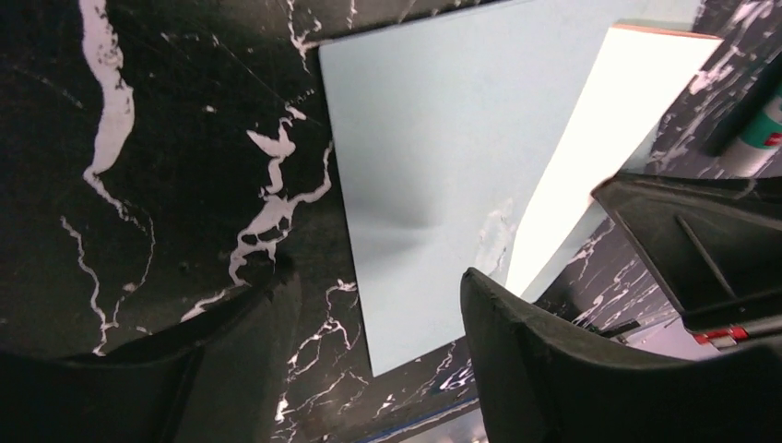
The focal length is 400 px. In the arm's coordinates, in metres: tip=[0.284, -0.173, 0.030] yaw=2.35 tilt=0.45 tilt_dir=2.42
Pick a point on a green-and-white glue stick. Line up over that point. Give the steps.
Green-and-white glue stick: pixel (756, 145)
Where the gripper would land: (364, 249)
Error right in the picture ≈ 0.237 m
Error up in the picture ≈ -0.013 m (as if seen from straight overhead; perspective puts the point's pixel above the landing spot)
Picture right, in the arm's axes = (cos(yaw), sin(yaw)) = (cos(2.35), sin(2.35)) = (-0.703, 0.711)
Picture up, in the arm's axes = (-sin(yaw), cos(yaw)) = (-0.711, -0.703)
Move = error right * picture right + error up * picture up = 0.237 * (-0.703, 0.711) + (-0.013) * (-0.711, -0.703) = (-0.157, 0.178) m
Goal = tip + move = (0.284, -0.173) + (-0.157, 0.178) = (0.127, 0.005) m
Distance to move = sqrt((-0.157)^2 + 0.178^2) = 0.237 m
Lined up before moving (within 0.02 m)? 0.237 >= 0.02, so no
